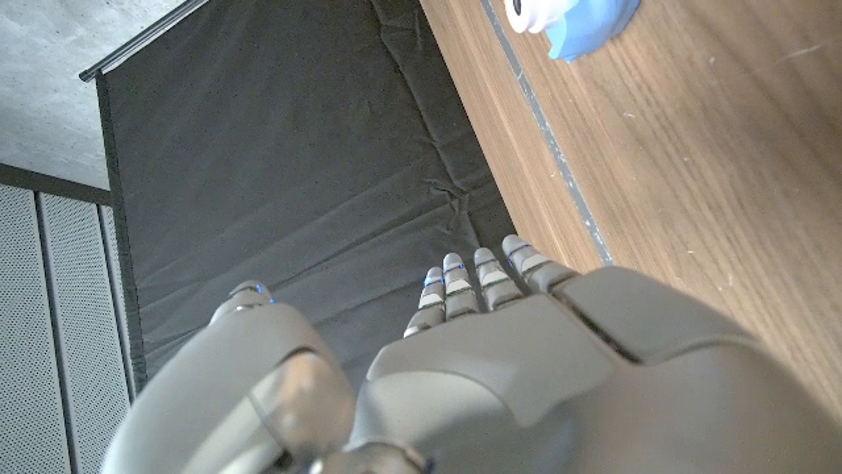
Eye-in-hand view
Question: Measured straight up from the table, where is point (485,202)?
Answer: Approx. 0.033 metres.

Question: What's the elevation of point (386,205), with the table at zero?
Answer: Approx. 0.209 metres.

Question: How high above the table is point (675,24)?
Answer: Approx. 0.000 metres.

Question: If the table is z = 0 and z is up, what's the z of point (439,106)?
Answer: Approx. 0.043 metres.

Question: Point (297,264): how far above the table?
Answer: Approx. 0.422 metres.

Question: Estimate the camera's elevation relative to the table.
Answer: Approx. 0.133 metres.

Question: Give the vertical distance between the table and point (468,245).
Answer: Approx. 0.090 metres.

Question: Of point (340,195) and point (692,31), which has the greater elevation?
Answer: Point (340,195).

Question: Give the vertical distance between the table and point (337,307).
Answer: Approx. 0.366 metres.

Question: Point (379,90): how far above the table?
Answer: Approx. 0.142 metres.

